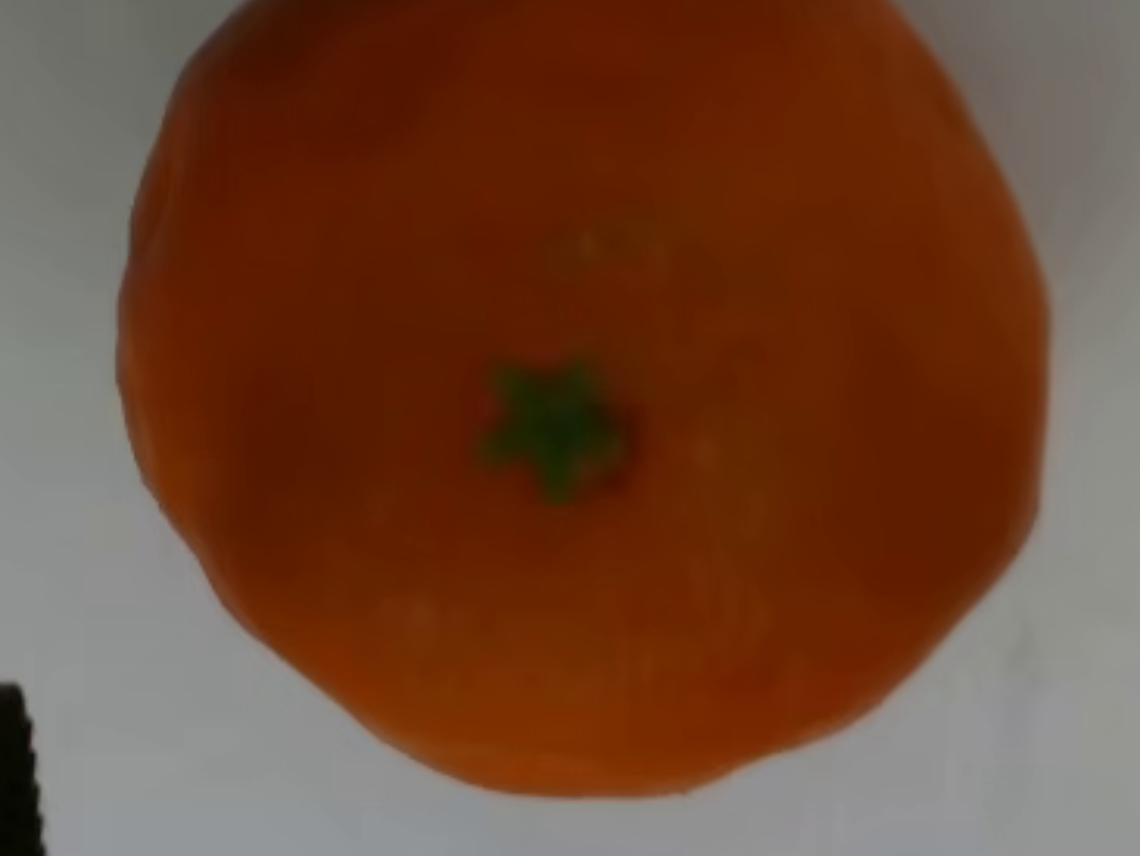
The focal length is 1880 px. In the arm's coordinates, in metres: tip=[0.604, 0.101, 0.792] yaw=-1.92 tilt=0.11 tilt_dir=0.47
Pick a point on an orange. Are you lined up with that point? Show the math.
Orange: pixel (584, 325)
Where the gripper would land: (656, 652)
Offset right in the image ~ -0.005 m
Offset up in the image ~ 0.024 m
Image right, in the arm's axes = (cos(yaw), sin(yaw)) = (cos(-1.92), sin(-1.92)) = (-0.342, -0.940)
Image up, in the arm's axes = (-sin(yaw), cos(yaw)) = (0.940, -0.342)
Move = offset right * image right + offset up * image up = -0.005 * (-0.342, -0.940) + 0.024 * (0.940, -0.342) = (0.024, -0.004) m
Target = tip + move = (0.604, 0.101) + (0.024, -0.004) = (0.628, 0.097) m
Distance to move = sqrt(0.024**2 + (-0.004)**2) = 0.024 m
Lined up (within 0.02 m)? 0.024 >= 0.02, so no
